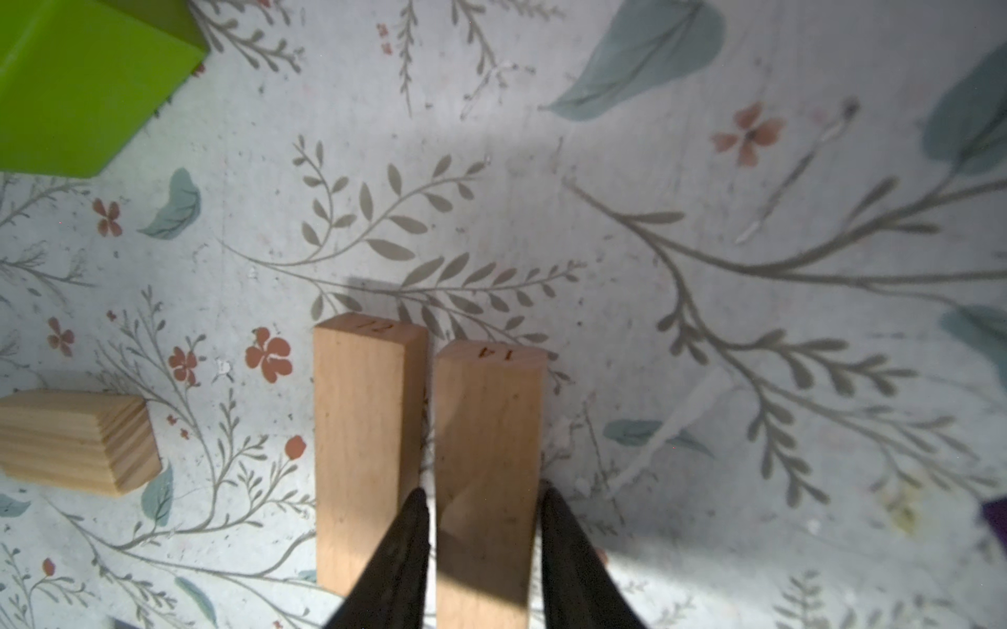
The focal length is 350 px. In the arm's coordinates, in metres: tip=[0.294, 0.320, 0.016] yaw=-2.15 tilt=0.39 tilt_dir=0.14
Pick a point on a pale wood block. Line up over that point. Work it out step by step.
Pale wood block: at (488, 376)
Where the gripper would land: (482, 508)
Error right in the picture ~ 0.004 m
Error up in the picture ~ 0.038 m
Picture right, in the arm's axes = (cos(yaw), sin(yaw)) = (cos(-2.15), sin(-2.15)) = (-0.547, -0.837)
Picture up, in the arm's axes = (-sin(yaw), cos(yaw)) = (0.837, -0.547)
Move = error right * picture right + error up * picture up = 0.004 * (-0.547, -0.837) + 0.038 * (0.837, -0.547) = (0.030, -0.024) m
New position = tip + move = (0.294, 0.320) + (0.030, -0.024) = (0.324, 0.296) m
Length of the move = sqrt(0.030**2 + (-0.024)**2) = 0.038 m
Lined up already (within 0.02 m)? 0.038 >= 0.02, so no
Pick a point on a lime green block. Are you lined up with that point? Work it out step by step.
Lime green block: at (96, 60)
Where the gripper would land: (482, 508)
Error right in the picture ~ -0.085 m
Error up in the picture ~ 0.104 m
Picture right, in the arm's axes = (cos(yaw), sin(yaw)) = (cos(-2.15), sin(-2.15)) = (-0.547, -0.837)
Picture up, in the arm's axes = (-sin(yaw), cos(yaw)) = (0.837, -0.547)
Move = error right * picture right + error up * picture up = -0.085 * (-0.547, -0.837) + 0.104 * (0.837, -0.547) = (0.134, 0.014) m
New position = tip + move = (0.294, 0.320) + (0.134, 0.014) = (0.428, 0.334) m
Length of the move = sqrt(0.134**2 + 0.014**2) = 0.135 m
Lined up (within 0.02 m)? 0.135 >= 0.02, so no
